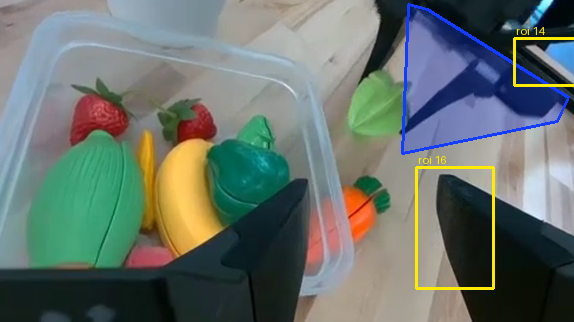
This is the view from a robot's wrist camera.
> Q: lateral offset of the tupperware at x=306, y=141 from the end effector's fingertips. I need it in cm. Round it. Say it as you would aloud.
Left: three centimetres.
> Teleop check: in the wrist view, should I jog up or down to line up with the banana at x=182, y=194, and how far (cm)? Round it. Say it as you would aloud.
Down: six centimetres.
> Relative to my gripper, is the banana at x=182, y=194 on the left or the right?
Left.
